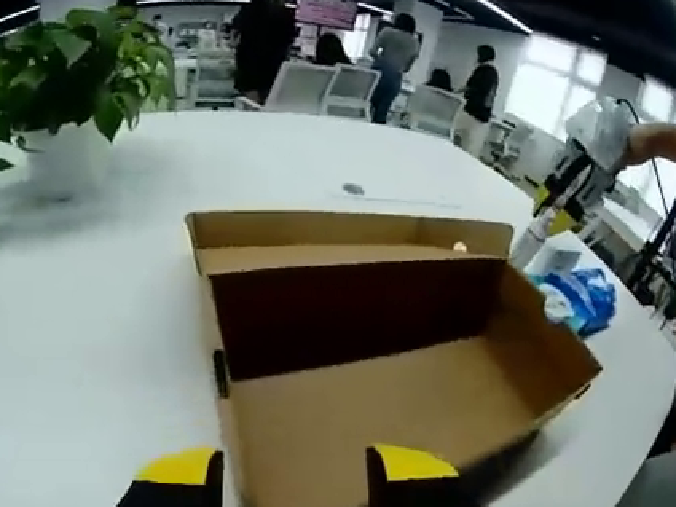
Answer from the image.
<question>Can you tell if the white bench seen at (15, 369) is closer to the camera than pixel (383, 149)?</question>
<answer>Yep</answer>
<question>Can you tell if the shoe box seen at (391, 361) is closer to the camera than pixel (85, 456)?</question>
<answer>Nope</answer>
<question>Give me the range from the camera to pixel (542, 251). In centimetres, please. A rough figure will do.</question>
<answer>49</answer>
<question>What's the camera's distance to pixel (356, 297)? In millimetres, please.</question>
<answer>255</answer>
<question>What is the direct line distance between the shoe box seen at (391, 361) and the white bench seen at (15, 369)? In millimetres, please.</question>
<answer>341</answer>
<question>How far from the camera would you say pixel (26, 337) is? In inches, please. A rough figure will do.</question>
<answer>8</answer>
